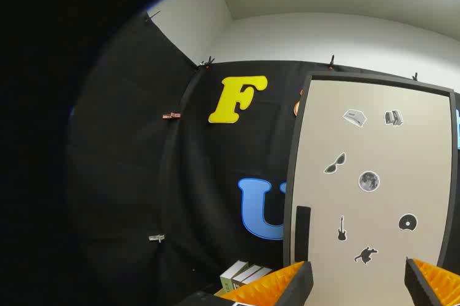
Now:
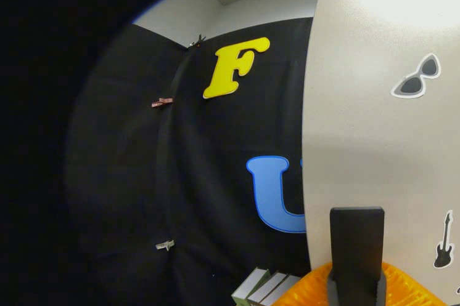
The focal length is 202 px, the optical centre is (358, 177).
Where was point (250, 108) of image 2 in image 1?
[246, 141]
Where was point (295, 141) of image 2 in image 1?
[277, 171]
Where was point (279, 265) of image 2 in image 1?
[254, 261]
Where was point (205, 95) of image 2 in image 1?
[210, 120]
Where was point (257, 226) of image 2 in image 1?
[239, 232]
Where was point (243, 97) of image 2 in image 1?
[241, 130]
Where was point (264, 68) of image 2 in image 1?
[260, 106]
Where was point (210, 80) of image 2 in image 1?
[215, 107]
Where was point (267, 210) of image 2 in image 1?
[250, 220]
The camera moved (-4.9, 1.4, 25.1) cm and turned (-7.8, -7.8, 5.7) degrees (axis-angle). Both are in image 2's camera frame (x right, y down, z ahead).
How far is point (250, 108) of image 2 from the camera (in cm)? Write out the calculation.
In image 1: (246, 141)
Lens distortion: too large to triangulate
Depth by eye ≈ 59.9 cm
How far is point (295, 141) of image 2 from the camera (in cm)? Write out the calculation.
In image 1: (277, 171)
Lens distortion: too large to triangulate
Depth by eye ≈ 61.9 cm
